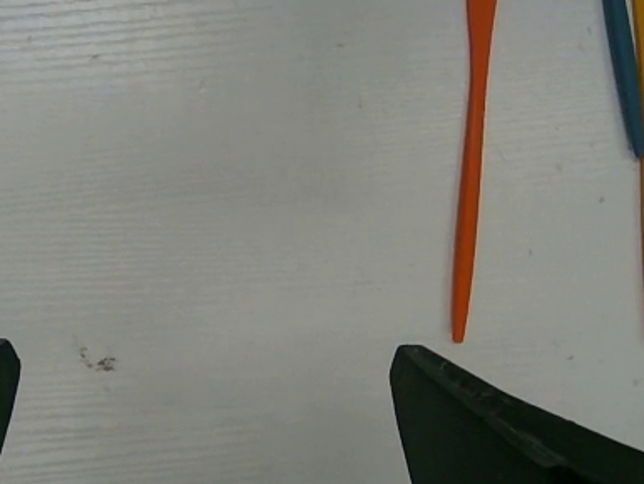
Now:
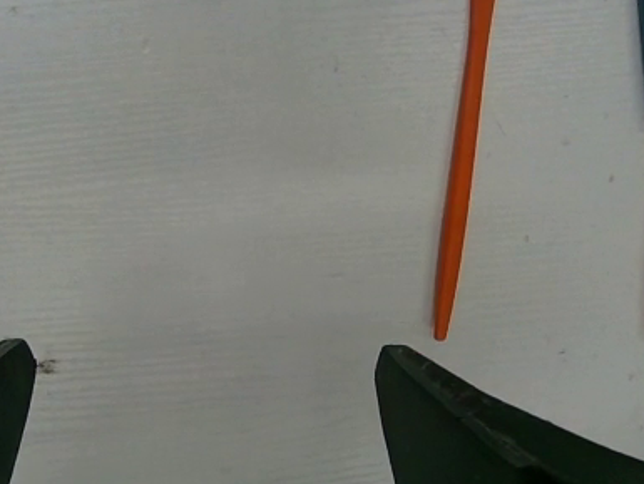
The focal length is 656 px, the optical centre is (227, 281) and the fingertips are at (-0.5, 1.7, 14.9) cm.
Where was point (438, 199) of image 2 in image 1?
[450, 218]
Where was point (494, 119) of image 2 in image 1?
[495, 148]
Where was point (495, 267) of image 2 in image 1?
[504, 278]
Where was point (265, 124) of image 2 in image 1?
[299, 152]
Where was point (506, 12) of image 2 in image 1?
[500, 59]
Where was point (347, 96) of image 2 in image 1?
[369, 128]
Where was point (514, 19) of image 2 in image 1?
[508, 64]
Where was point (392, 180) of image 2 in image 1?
[409, 200]
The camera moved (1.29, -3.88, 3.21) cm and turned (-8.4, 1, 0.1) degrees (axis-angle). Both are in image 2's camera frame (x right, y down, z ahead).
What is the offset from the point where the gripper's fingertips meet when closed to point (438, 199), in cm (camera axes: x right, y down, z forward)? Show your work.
In image 1: (450, 218)
Lens distortion: small
Without the rotation = (450, 218) rotated by (8.4, -1, -0.1) degrees = (443, 119)
Disparity in y = 119 - 199 = -80 px
Pixels from centre = 119 - 281 = -162 px
Depth = (focal length * move down - pixels from centre * move ahead) / disparity = (656 * (-3.88) - (-162) * 3.21) / (-80) = (-2545.28 - (-520.02)) / (-80) = -2025.26 / (-80) = 25.3 cm
Right of the camera = (x - centre x) * depth / focal length = (438 - 227) * 25.3 / 656 = 8.1 cm
Down from the camera = (y - centre y) * depth / focal length = (199 - 281) * 25.3 / 656 = -3.2 cm
From the fingertips = (right, down, depth) - fingertips = (8.1, -3.2, 25.3) - (-0.5, 1.7, 14.9) = (8.6, -4.9, 10.4) cm
Would the fingertips close on that exact spot? no
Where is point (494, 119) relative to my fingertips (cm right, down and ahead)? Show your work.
In image 1: (495, 148)
Lens distortion: small
Without the rotation = (495, 148) rotated by (8.4, -1, -0.1) degrees = (492, 45)
Disparity in y = 45 - 119 = -74 px
Pixels from centre = 45 - 281 = -236 px
Depth = (focal length * move down - pixels from centre * move ahead) / disparity = (656 * (-3.88) - (-236) * 3.21) / (-74) = (-2545.28 - (-757.56)) / (-74) = -1787.72 / (-74) = 24.2 cm
Right of the camera = (x - centre x) * depth / focal length = (494 - 227) * 24.2 / 656 = 9.8 cm
Down from the camera = (y - centre y) * depth / focal length = (119 - 281) * 24.2 / 656 = -6.0 cm
From the fingertips = (right, down, depth) - fingertips = (9.8, -6.0, 24.2) - (-0.5, 1.7, 14.9) = (10.3, -7.7, 9.3) cm
Would the fingertips close on that exact spot? no
